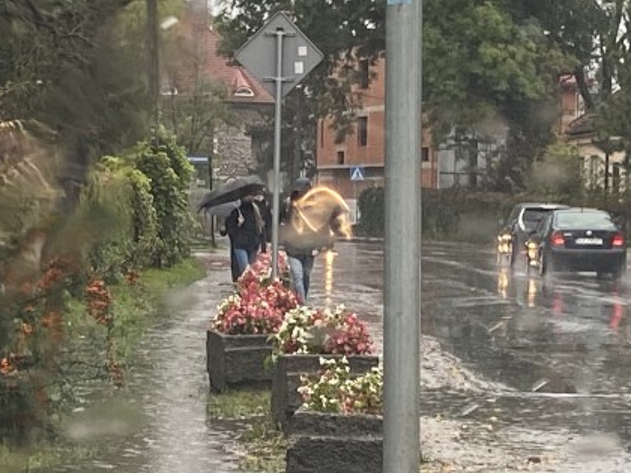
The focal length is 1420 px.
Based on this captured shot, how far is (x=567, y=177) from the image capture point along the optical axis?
52.0 meters

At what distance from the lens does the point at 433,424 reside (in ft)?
33.3

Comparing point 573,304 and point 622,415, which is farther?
point 573,304

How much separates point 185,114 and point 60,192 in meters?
57.4

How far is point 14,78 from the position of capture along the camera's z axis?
15.5m

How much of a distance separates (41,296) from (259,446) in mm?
3763

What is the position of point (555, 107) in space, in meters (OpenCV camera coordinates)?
(9.31, -5.02, 55.48)

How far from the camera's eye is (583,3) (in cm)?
5395

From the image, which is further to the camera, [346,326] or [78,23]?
[78,23]

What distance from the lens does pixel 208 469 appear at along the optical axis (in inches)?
320

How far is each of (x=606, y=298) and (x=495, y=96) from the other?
30882 mm

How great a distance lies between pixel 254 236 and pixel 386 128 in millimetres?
15967

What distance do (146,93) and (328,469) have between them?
9.24 metres

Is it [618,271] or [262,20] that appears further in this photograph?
[262,20]

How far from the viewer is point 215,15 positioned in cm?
5357

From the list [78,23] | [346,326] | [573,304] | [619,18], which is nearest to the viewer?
[346,326]

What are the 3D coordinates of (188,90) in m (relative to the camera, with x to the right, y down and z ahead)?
(-5.42, -6.22, 60.42)

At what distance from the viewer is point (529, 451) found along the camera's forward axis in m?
9.14

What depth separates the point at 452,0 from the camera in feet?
171

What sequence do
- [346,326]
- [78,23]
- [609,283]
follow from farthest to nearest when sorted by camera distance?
[609,283] → [78,23] → [346,326]

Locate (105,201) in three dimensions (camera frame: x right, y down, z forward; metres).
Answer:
(-0.58, -0.10, 3.89)

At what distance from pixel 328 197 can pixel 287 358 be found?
9041 millimetres

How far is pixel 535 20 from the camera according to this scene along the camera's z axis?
53.0 meters
